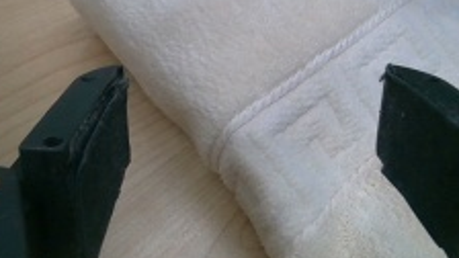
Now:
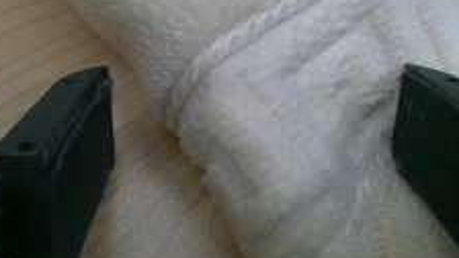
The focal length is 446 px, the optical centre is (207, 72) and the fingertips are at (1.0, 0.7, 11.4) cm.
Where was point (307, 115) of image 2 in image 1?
[289, 157]
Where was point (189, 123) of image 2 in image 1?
[223, 164]
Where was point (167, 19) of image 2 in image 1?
[207, 107]
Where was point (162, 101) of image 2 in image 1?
[208, 153]
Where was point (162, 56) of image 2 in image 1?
[206, 127]
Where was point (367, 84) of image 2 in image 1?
[329, 137]
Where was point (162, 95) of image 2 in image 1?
[208, 149]
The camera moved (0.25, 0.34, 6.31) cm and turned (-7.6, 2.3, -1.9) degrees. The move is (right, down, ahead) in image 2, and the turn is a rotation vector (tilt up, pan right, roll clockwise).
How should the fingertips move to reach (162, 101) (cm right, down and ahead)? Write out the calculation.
Match in image 1: (208, 153)
Lens distortion: small
With the camera's turn undone = (208, 153) rotated by (7.6, -2.3, 1.9) degrees = (189, 93)
Shift in x = 189 − 162 = 27 px
Pixels from centre = 189 − 207 = -18 px
Depth = (focal length × move right − pixels from centre × move ahead) ÷ shift = (446 × 0.25 − (-18) × 6.31) ÷ 27 = (111.5 − (-113.58)) ÷ 27 = 225.08 ÷ 27 = 8.3 cm
Right of the camera = (x − centre x) × depth ÷ focal length = (162 − 207) × 8.3 ÷ 446 = -0.8 cm
Down from the camera = (y − centre y) × depth ÷ focal length = (101 − 72) × 8.3 ÷ 446 = 0.5 cm
From the fingertips = (right, down, depth) − fingertips = (-0.8, 0.5, 8.3) − (1.0, 0.7, 11.4) = (-1.8, -0.2, -3.1) cm
Would closing now pinch that exact spot? maybe
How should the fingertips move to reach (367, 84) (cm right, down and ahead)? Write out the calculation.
Match in image 1: (329, 137)
Lens distortion: small
With the camera's turn undone = (329, 137) rotated by (7.6, -2.3, 1.9) degrees = (308, 81)
Shift in x = 308 − 367 = -59 px
Pixels from centre = 308 − 207 = 101 px
Depth = (focal length × move right − pixels from centre × move ahead) ÷ shift = (446 × 0.25 − 101 × 6.31) ÷ (-59) = (111.5 − 637.31) ÷ (-59) = -525.81 ÷ (-59) = 8.9 cm
Right of the camera = (x − centre x) × depth ÷ focal length = (367 − 207) × 8.9 ÷ 446 = 3.2 cm
Down from the camera = (y − centre y) × depth ÷ focal length = (84 − 72) × 8.9 ÷ 446 = 0.2 cm
From the fingertips = (right, down, depth) − fingertips = (3.2, 0.2, 8.9) − (1.0, 0.7, 11.4) = (2.2, -0.5, -2.5) cm
Would closing now pinch that exact spot? maybe
